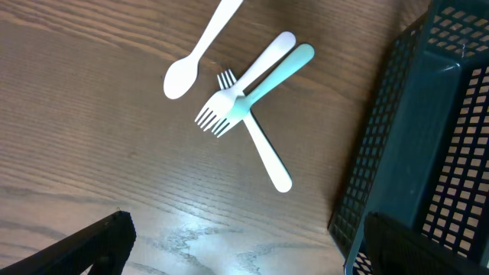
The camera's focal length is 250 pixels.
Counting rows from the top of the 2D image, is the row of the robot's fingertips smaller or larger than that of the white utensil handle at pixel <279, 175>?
The row number is larger for the robot's fingertips.
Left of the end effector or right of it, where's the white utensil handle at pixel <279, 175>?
Right.
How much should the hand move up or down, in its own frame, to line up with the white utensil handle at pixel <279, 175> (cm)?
Go 10.3 cm down.
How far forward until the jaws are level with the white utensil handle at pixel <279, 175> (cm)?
Something like 18.3 cm.
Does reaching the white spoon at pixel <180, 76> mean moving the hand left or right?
That's left.
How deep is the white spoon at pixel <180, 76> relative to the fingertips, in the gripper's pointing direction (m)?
Approximately 0.226 m.
